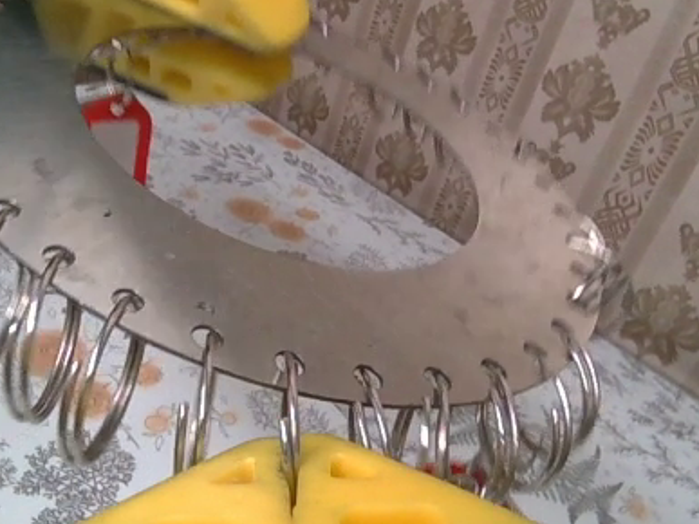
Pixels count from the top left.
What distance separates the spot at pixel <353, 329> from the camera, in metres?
It's roughly 0.109 metres from the lens.

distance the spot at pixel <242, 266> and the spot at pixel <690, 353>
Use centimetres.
The distance is about 57.4 centimetres.

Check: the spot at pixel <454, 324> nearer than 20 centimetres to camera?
Yes

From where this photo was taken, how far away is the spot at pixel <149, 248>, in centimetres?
Depth: 10.4 centimetres.

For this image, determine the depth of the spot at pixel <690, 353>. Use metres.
About 0.600 metres.

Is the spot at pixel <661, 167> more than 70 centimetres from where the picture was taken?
No

